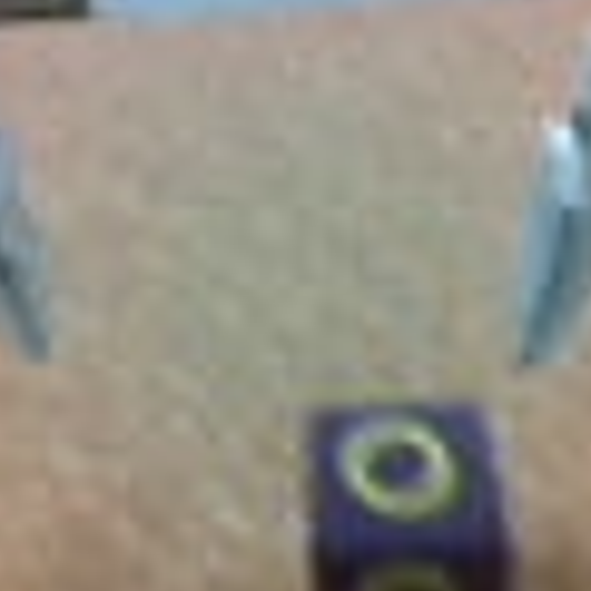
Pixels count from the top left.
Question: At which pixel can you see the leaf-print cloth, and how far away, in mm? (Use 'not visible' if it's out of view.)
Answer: not visible

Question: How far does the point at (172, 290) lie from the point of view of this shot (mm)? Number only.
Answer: 298

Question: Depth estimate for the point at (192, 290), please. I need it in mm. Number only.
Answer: 297

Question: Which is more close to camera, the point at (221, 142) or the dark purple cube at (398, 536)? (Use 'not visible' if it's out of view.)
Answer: dark purple cube at (398, 536)

